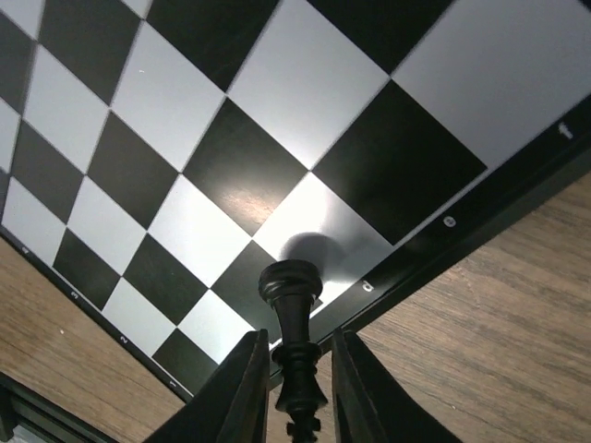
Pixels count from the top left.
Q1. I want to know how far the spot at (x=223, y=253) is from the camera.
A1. 12.5 cm.

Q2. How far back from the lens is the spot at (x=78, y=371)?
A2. 23.6 cm.

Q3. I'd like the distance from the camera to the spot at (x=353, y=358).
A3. 7.5 cm.

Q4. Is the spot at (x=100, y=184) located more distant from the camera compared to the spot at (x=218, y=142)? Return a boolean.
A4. True

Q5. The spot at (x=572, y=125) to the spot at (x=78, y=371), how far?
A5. 28.5 cm.

